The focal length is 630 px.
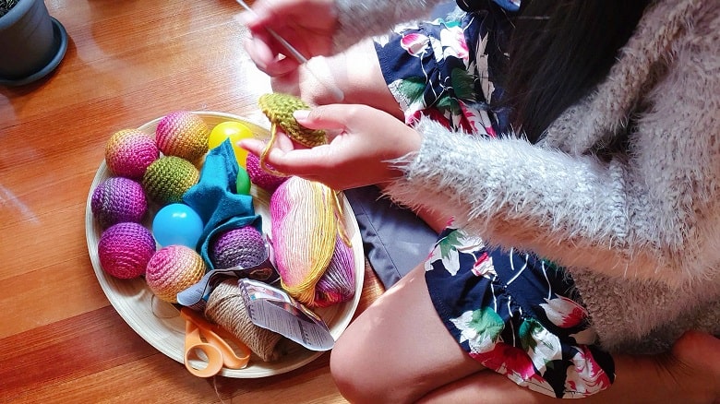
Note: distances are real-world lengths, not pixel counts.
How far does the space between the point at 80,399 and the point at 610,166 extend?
0.79 meters

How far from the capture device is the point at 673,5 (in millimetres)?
505

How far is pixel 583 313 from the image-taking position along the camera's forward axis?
27.8 inches

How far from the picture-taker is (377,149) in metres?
0.60

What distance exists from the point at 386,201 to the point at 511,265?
0.35 metres

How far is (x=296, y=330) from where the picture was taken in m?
0.89

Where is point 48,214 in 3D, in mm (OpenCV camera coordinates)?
(-509, 20, 1037)

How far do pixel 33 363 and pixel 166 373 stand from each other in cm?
20

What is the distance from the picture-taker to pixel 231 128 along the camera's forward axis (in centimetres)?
104

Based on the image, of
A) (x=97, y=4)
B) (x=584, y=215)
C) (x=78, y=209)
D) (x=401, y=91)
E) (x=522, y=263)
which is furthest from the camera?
(x=97, y=4)

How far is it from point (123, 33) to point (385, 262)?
0.67 metres

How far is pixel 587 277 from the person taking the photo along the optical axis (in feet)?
2.24

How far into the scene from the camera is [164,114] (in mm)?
1117

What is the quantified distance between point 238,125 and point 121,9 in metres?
0.40

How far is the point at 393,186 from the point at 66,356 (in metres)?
0.63

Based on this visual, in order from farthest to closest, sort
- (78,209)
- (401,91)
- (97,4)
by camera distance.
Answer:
1. (97,4)
2. (78,209)
3. (401,91)

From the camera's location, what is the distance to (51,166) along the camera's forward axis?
1.07 m

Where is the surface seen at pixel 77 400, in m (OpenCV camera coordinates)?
(-0.41, 0.29, 0.92)

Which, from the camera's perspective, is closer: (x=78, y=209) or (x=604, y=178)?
(x=604, y=178)

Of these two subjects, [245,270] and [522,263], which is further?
[245,270]

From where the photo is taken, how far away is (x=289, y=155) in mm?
620

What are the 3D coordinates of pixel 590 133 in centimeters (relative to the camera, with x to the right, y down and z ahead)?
(22, -6, 59)

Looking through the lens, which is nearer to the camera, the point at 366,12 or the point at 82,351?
the point at 366,12
